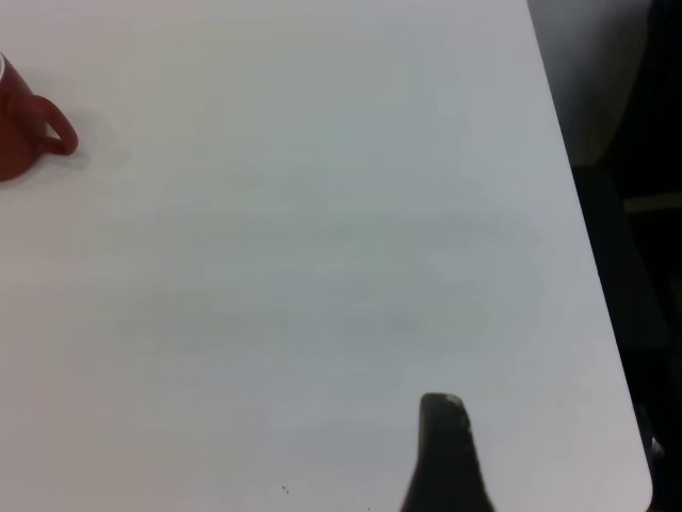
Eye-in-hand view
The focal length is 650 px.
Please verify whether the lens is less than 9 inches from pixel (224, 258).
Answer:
nope
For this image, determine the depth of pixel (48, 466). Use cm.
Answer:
45.3 centimeters, roughly.
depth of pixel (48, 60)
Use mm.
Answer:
Depth: 637 millimeters.
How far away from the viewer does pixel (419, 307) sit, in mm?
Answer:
Pixel (419, 307) sits about 518 millimeters away.
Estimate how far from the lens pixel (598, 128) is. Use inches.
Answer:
Roughly 49.8 inches.
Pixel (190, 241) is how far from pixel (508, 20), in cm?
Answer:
roughly 40.3 centimeters
